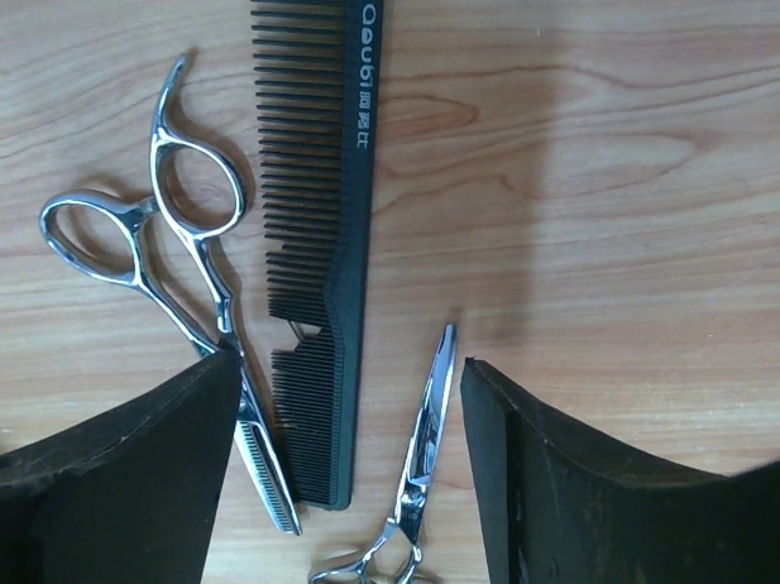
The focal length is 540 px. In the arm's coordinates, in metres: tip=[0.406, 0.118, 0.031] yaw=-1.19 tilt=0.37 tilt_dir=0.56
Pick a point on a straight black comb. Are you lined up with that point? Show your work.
Straight black comb: at (317, 41)
Where the gripper would land: (353, 341)
Offset right in the image ≈ -0.005 m
Offset up in the image ≈ 0.081 m
Image right, in the arm's axes = (cos(yaw), sin(yaw)) = (cos(-1.19), sin(-1.19)) = (0.372, -0.928)
Image up, in the arm's axes = (-sin(yaw), cos(yaw)) = (0.928, 0.372)
Move = offset right × image right + offset up × image up = -0.005 × (0.372, -0.928) + 0.081 × (0.928, 0.372) = (0.073, 0.035) m
Goal = tip + move = (0.406, 0.118) + (0.073, 0.035) = (0.479, 0.153) m
Distance to move = √(0.073² + 0.035²) = 0.081 m
Lined up (within 0.02 m)? 0.081 ≥ 0.02, so no
